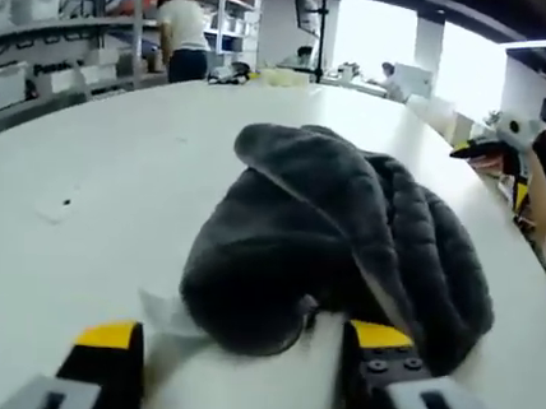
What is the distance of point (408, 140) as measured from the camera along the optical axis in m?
0.630

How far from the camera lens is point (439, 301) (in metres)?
0.112

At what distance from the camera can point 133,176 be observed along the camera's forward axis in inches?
11.66

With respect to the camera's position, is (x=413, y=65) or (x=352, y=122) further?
(x=413, y=65)

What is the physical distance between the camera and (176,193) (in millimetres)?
275

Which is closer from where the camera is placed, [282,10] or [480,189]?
[480,189]

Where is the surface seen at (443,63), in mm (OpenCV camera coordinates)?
(3761, -3017, 4326)

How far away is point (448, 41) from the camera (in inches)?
160.88

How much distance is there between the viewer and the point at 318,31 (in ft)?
7.062

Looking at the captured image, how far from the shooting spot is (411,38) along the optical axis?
4.410 metres

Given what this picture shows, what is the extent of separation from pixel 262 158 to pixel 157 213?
116mm

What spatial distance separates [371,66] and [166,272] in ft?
19.849

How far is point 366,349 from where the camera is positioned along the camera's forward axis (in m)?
0.088

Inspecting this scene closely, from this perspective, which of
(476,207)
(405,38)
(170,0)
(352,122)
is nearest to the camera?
(476,207)

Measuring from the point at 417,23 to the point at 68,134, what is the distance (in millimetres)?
6487

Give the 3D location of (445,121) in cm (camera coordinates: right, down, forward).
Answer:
(368.1, -171.2, 459.0)

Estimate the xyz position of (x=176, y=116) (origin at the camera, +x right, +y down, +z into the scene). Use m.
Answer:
(-0.217, -0.200, 0.556)

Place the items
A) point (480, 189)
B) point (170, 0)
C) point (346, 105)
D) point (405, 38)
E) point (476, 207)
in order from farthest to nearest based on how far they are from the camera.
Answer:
point (405, 38)
point (170, 0)
point (346, 105)
point (480, 189)
point (476, 207)

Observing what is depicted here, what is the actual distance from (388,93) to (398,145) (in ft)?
14.776

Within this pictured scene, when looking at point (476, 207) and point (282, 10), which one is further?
point (282, 10)

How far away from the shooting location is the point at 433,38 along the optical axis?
4240 millimetres

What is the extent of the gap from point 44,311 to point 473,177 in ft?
2.348

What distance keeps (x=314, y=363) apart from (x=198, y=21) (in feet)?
8.290
